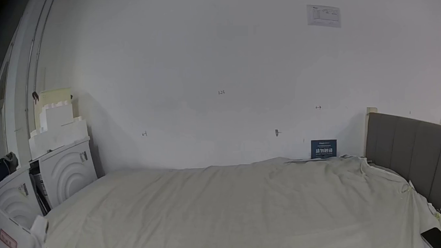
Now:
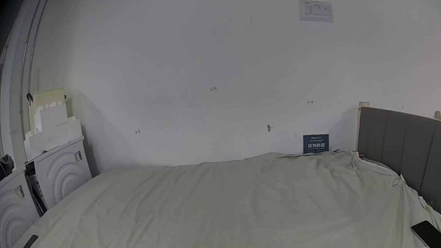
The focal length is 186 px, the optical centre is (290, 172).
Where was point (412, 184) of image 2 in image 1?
[421, 191]
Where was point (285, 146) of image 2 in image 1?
[292, 151]
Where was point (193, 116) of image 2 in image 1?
[201, 119]
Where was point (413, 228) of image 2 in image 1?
[422, 234]
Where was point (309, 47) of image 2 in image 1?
[317, 52]
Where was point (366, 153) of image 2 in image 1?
[374, 158]
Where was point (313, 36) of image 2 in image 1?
[321, 41]
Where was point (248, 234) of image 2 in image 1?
[258, 240]
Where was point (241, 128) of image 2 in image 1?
[249, 132]
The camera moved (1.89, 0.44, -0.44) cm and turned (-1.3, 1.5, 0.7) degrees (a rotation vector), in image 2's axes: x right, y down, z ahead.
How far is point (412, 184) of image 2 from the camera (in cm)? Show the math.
Match in image 1: (421, 191)
Lens distortion: too large to triangulate
Depth ≈ 64.2 cm
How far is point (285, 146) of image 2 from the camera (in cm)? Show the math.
Match in image 1: (292, 151)
Lens distortion: small
Corrected for the turn = (292, 151) rotated by (1.3, -1.5, -0.7) degrees = (287, 147)
Shift in x = 287 − 285 = 2 px, too small to triangulate
Depth ≈ 124.0 cm
